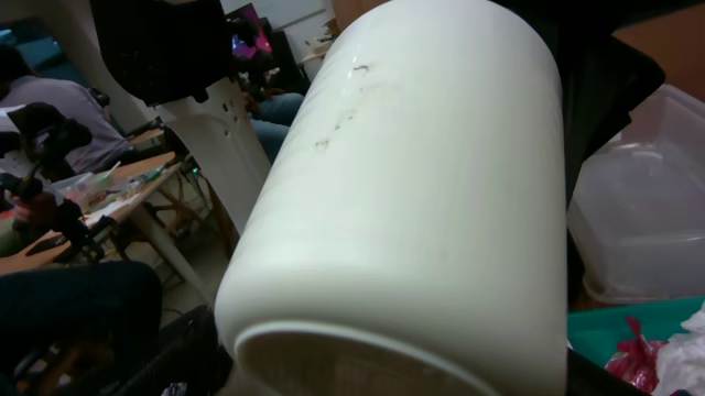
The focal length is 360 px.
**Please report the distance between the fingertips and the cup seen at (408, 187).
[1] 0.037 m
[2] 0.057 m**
2

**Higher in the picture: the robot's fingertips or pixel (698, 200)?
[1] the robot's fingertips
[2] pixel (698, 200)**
2

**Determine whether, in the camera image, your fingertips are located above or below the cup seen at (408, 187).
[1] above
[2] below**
2

